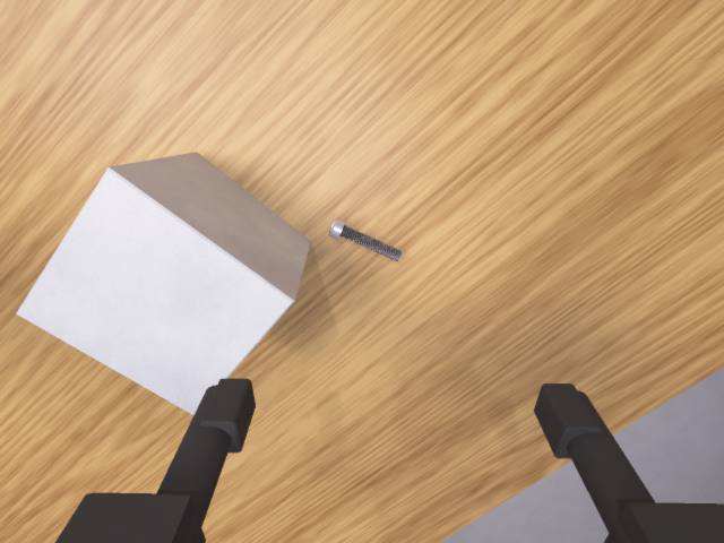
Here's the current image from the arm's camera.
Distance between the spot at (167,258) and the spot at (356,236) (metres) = 0.111 metres
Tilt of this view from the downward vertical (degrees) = 21°
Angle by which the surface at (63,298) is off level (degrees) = 0°
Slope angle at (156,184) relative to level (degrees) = 90°
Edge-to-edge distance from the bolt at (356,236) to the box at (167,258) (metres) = 0.013 metres
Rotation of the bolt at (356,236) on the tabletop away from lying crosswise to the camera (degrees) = 26°
